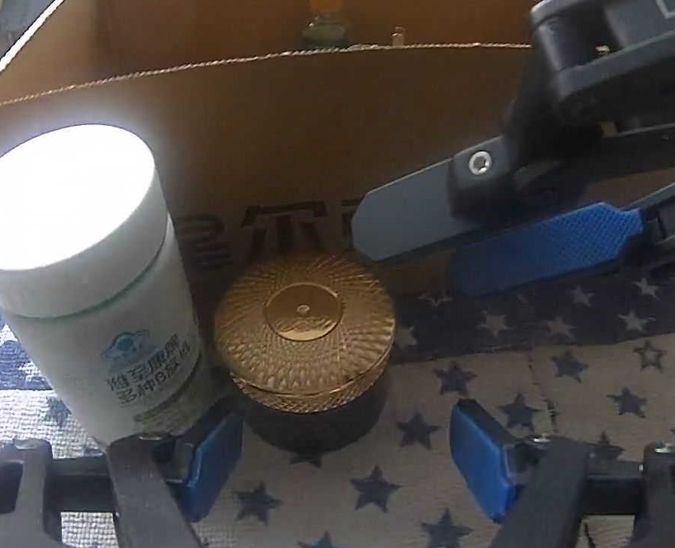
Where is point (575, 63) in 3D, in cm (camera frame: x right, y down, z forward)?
(3.8, -3.4, 7.9)

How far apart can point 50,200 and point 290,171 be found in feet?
0.282

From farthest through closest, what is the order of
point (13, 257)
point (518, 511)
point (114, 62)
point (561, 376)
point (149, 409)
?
point (114, 62) → point (561, 376) → point (149, 409) → point (13, 257) → point (518, 511)

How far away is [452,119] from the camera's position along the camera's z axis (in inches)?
7.05

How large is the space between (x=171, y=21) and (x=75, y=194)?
0.861 feet

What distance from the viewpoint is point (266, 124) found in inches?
6.73

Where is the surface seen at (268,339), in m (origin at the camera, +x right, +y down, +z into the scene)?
(-0.018, 0.017, 0.149)

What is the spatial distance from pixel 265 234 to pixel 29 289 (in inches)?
4.03

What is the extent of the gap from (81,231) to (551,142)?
3.73 inches

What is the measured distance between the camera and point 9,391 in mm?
200

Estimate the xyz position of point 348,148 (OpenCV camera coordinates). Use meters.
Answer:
(0.004, -0.041, 0.181)

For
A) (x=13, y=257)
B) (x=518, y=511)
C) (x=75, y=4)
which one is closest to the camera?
(x=518, y=511)

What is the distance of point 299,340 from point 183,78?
83 mm

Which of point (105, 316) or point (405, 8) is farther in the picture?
point (405, 8)

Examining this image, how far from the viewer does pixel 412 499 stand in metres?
0.166

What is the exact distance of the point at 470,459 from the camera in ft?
0.369

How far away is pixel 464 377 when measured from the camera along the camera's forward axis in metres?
0.200

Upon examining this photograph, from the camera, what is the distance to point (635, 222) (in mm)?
152

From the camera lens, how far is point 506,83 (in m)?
0.172

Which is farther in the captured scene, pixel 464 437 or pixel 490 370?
pixel 490 370

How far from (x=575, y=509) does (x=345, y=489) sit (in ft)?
0.353

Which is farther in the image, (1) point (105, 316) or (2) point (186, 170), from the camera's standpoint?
(2) point (186, 170)

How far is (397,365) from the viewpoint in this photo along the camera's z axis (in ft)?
0.674
